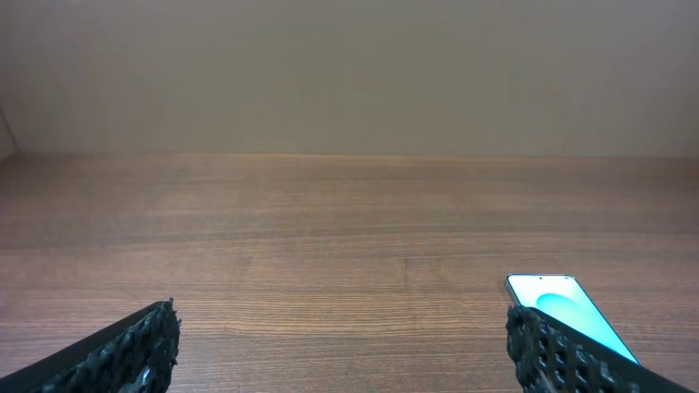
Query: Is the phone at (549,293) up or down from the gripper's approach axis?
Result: down
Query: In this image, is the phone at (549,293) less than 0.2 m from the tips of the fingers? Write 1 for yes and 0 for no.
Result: 0
